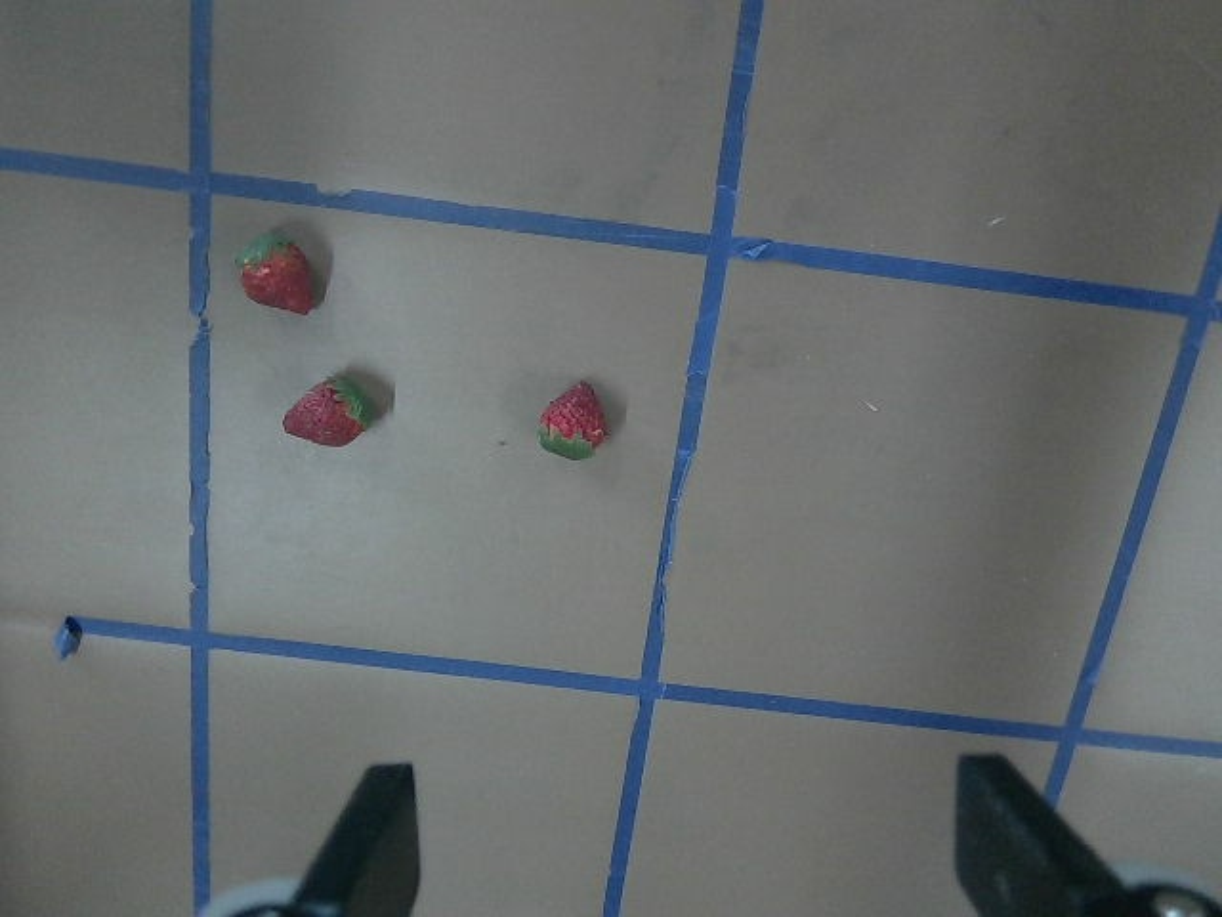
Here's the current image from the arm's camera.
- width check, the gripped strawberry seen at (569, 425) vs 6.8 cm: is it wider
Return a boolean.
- False
